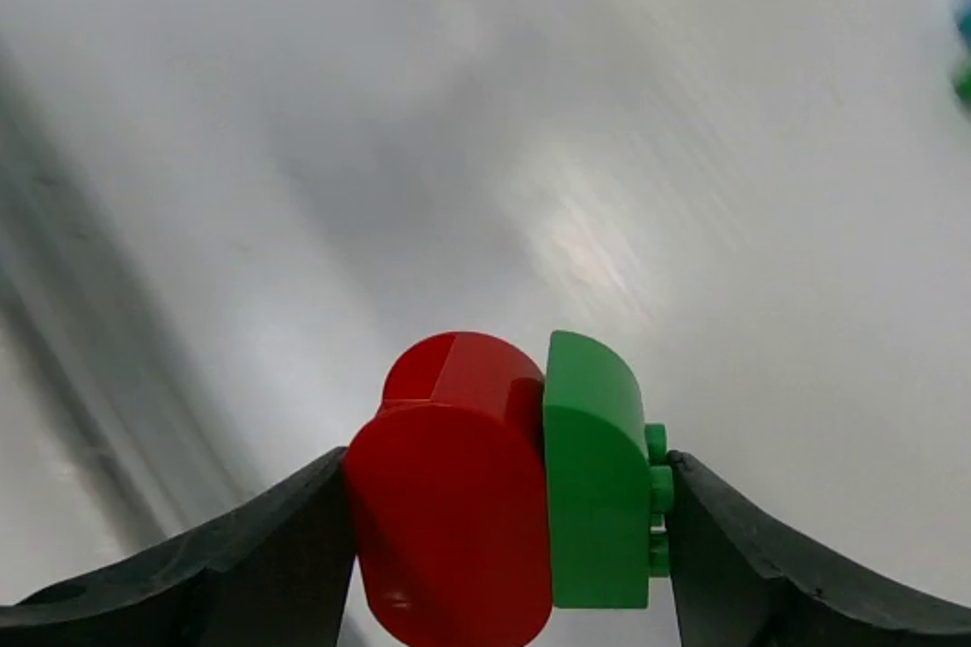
What's the 3D distance the red brick located at (454, 500) to the green brick located at (596, 472)?
Approximately 2.7 centimetres

So how long's the green brick located at (596, 472)?
Approximately 5.2 centimetres

What's the distance to the green brick located at (596, 472) from the camera position?
Approximately 12.8 centimetres

